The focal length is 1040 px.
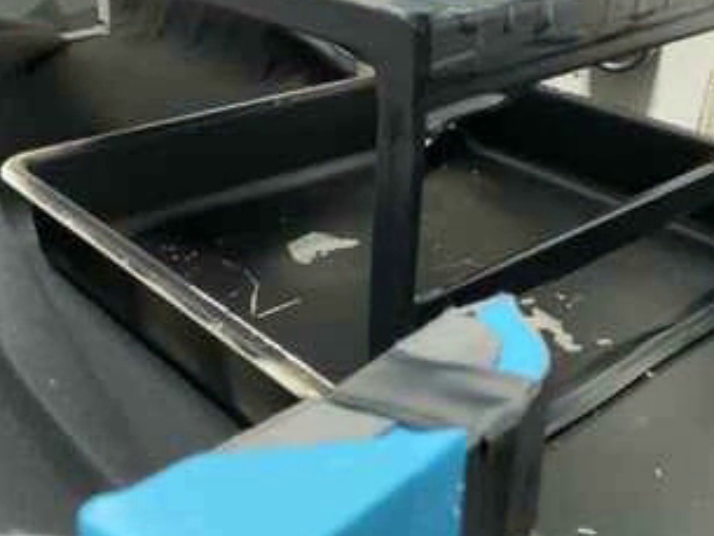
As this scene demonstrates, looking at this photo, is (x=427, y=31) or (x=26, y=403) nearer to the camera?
(x=427, y=31)

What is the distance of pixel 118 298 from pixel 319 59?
34.7cm

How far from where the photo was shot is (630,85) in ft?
1.95

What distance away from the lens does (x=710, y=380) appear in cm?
37.8

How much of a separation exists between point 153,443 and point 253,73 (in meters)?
0.41

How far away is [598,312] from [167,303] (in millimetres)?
174

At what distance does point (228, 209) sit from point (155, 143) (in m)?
0.05

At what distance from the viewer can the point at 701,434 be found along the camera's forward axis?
350 millimetres

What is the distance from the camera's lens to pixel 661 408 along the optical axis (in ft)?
1.19

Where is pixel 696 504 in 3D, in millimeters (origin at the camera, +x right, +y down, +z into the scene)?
(101, 70, 320)

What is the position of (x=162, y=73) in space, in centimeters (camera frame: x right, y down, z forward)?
(-12.9, -12.9, 68.8)

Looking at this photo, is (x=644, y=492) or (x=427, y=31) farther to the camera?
(x=644, y=492)

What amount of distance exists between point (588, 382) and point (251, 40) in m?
0.45

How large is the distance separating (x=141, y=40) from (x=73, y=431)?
498 mm

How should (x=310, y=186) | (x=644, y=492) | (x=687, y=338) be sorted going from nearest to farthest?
(x=644, y=492)
(x=687, y=338)
(x=310, y=186)

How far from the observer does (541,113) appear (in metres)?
0.55

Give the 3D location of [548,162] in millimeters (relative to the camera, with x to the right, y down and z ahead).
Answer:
(101, -56, 549)

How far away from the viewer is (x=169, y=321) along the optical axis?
35.8 centimetres

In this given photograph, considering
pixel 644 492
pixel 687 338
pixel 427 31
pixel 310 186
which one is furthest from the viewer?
pixel 310 186

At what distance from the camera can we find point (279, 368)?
0.31 meters

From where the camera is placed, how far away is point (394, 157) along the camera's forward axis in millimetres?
246

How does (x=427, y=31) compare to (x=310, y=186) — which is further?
(x=310, y=186)

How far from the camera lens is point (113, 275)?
1.250 ft
